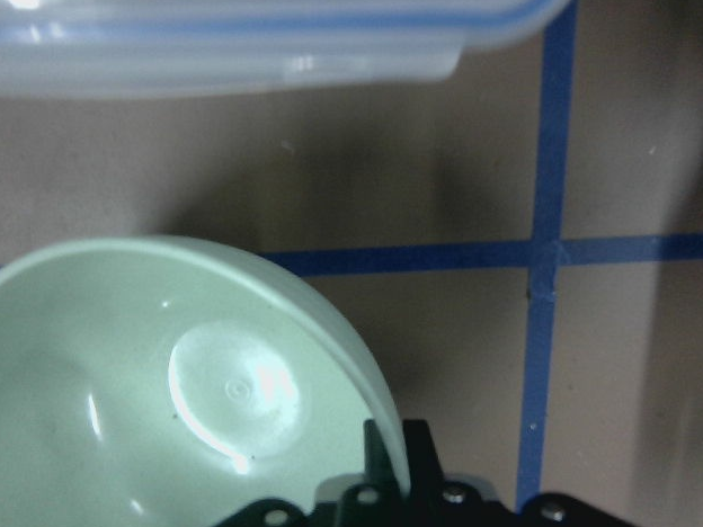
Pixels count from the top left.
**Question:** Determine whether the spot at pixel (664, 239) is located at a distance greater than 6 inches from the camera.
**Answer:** Yes.

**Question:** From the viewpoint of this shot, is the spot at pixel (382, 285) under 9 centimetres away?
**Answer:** No.

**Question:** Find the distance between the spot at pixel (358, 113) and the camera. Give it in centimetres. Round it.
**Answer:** 18 centimetres.

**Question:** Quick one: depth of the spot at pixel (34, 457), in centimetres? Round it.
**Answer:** 18 centimetres.

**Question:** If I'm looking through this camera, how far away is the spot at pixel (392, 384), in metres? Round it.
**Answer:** 0.21 metres.

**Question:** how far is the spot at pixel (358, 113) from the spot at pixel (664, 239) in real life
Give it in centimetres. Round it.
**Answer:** 12 centimetres.

